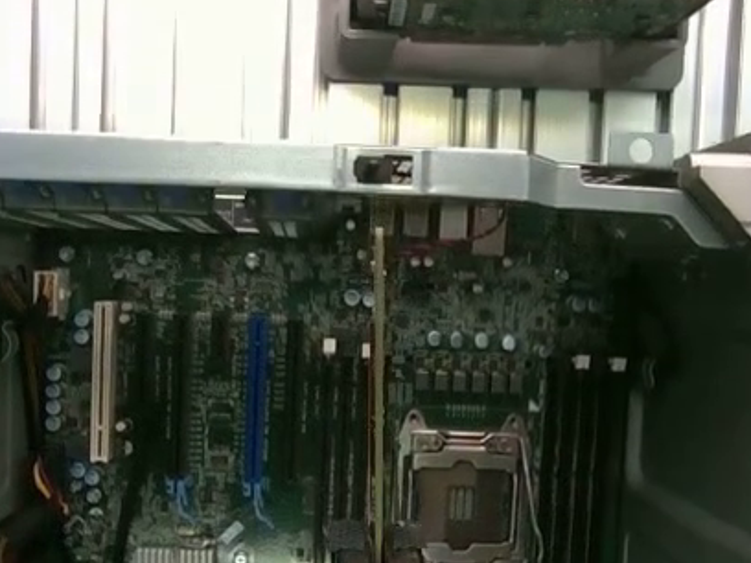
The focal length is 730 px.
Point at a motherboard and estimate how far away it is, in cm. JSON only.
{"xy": [225, 402], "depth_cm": 39.8}
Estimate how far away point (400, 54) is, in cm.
40.0
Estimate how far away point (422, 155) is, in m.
0.246
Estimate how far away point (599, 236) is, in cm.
40.0
